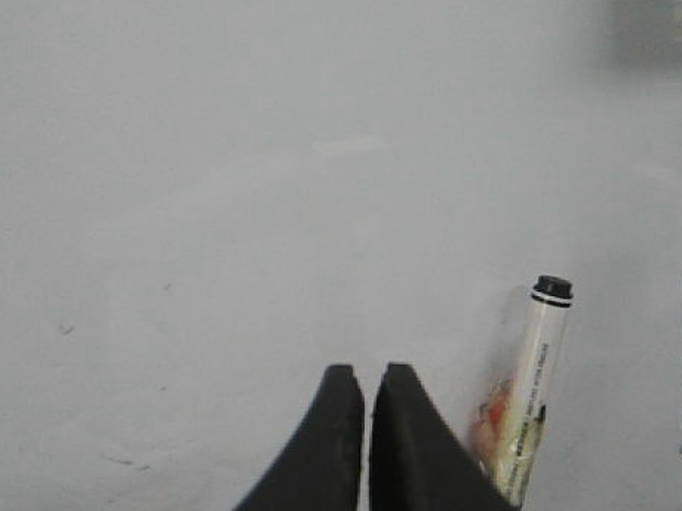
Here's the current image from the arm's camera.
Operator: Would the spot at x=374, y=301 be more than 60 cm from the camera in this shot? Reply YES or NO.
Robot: NO
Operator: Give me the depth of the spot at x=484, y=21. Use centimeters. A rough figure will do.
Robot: ~26 cm
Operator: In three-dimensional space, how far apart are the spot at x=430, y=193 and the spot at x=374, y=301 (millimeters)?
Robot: ~45 mm
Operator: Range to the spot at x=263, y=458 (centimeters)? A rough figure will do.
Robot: ~27 cm
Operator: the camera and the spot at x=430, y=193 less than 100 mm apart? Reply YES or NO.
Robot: NO
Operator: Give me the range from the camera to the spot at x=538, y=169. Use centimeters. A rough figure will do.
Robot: ~29 cm
